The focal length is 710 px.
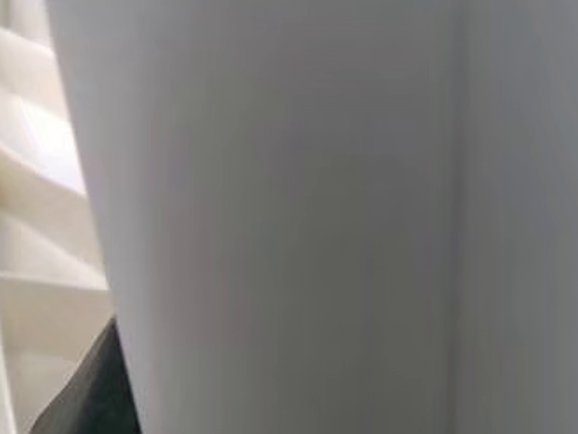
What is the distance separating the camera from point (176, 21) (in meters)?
0.05

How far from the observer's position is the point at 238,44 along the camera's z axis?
1.83 inches

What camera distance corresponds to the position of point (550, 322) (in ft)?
0.17

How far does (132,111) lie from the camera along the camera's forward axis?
53 millimetres

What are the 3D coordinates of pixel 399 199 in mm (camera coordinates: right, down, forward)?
(8, -1, 48)

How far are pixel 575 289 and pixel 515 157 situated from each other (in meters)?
0.01

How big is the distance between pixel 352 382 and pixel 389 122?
0.067 feet

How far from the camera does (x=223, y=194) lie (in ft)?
0.17

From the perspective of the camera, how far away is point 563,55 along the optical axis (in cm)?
4.4

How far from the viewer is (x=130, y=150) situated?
0.180 feet

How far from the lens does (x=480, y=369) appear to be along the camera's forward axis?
5.3cm

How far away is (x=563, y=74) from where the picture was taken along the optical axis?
45 mm

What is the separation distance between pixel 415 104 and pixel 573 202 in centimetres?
1.4

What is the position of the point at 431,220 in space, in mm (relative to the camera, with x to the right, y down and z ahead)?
(10, 0, 49)

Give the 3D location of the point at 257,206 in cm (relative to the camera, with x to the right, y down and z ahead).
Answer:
(-0.2, -0.1, 5.1)

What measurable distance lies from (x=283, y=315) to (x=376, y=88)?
0.061ft
